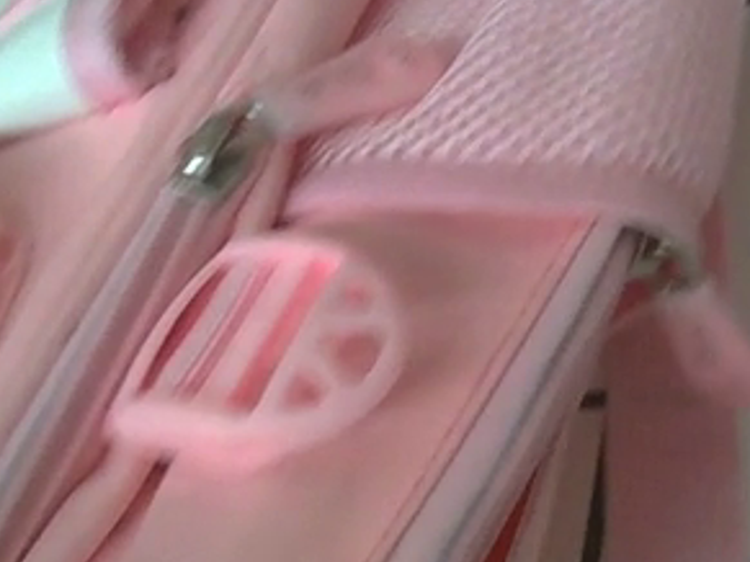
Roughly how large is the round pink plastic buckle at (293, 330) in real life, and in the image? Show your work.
Physical size ≈ 3.4 cm
Edges: (196, 460), (352, 252)
Size in the image = √((352 − 196)² + (460 − 252)²) = 260 px
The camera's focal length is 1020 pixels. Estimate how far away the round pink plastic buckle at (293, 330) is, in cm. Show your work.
Depth = focal length × physical size / size in the image = 1020 × 3.4 / 260 = 13.3 cm
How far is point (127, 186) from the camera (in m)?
0.156
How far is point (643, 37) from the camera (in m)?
0.143
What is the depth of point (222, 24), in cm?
17.0
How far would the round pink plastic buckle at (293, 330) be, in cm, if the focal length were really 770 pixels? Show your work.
Depth = focal length × physical size / size in the image = 770 × 3.4 / 260 = 10.1 cm
